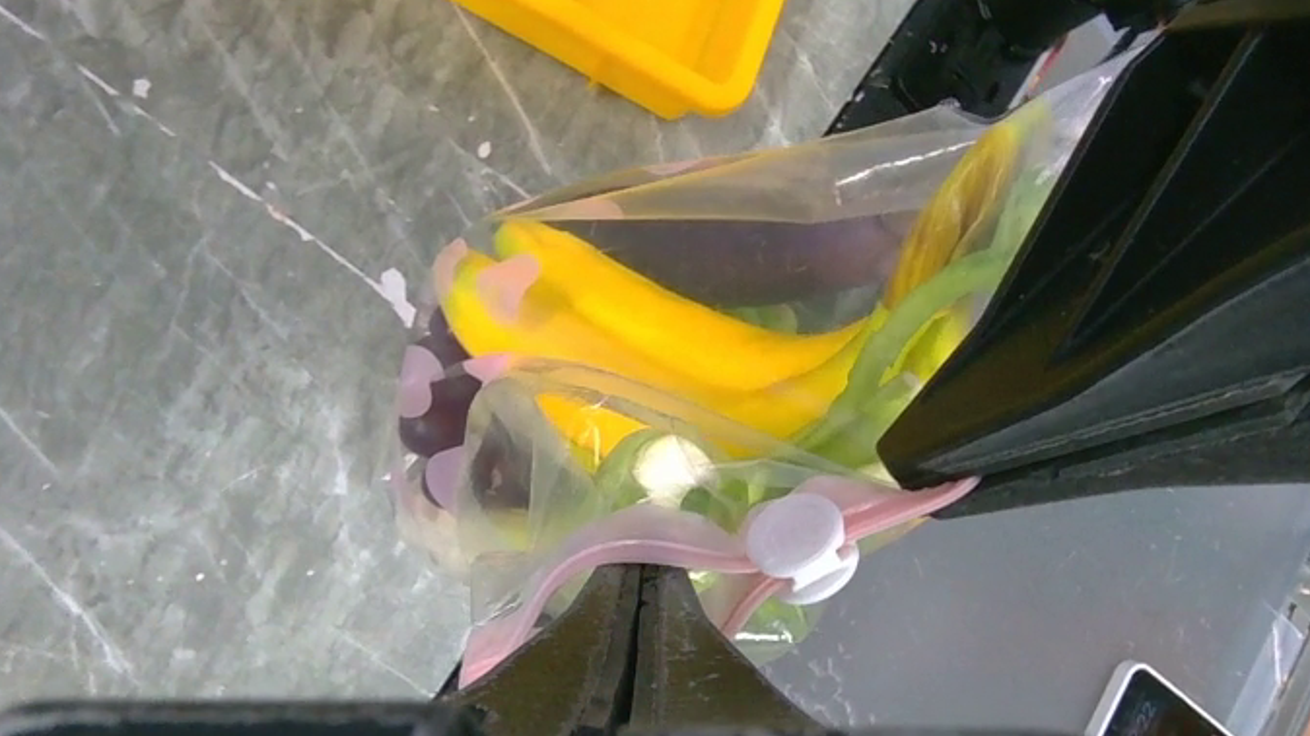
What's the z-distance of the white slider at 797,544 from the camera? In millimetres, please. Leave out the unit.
127

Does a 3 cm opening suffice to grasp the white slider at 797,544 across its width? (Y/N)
Y

